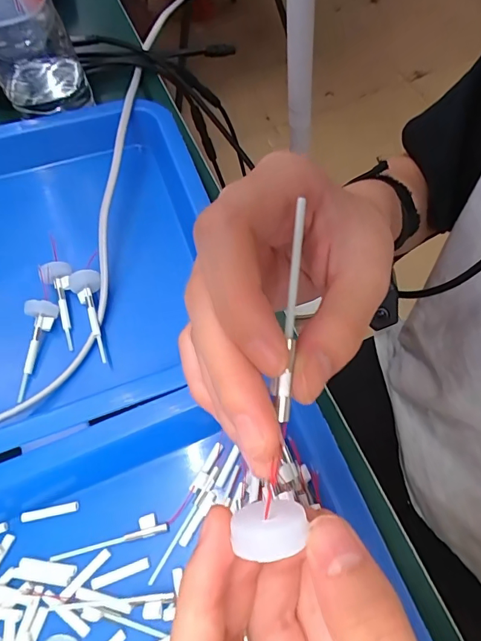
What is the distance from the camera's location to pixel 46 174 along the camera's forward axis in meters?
0.388

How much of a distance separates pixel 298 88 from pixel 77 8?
1.160 ft

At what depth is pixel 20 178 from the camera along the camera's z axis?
381 mm

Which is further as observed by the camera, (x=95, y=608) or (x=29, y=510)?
(x=29, y=510)

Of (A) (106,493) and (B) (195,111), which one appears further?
(B) (195,111)

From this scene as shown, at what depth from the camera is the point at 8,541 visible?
254 millimetres

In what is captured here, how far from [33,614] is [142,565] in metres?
0.057

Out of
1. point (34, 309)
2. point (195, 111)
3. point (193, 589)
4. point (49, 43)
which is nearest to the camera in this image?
point (193, 589)

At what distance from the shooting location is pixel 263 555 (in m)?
0.111

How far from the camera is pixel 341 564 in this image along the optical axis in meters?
0.107

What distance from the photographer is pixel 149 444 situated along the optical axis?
0.883 ft

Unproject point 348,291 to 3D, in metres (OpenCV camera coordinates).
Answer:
(0.036, -0.010, 0.145)

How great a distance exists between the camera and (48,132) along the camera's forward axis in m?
0.364

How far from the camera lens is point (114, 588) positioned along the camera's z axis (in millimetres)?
239

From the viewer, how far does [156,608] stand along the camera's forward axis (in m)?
0.225

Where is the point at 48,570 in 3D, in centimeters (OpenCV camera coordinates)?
(-10.1, 13.3, 24.5)

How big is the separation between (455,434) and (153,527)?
27.8 centimetres

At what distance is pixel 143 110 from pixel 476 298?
29.9cm

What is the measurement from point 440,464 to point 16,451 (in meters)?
0.347

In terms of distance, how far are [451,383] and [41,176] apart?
0.380m

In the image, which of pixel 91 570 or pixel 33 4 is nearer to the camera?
pixel 91 570

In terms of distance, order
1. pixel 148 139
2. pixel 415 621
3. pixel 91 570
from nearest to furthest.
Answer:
pixel 415 621 → pixel 91 570 → pixel 148 139

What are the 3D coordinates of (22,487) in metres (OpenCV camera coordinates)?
(-0.124, 0.095, 0.263)
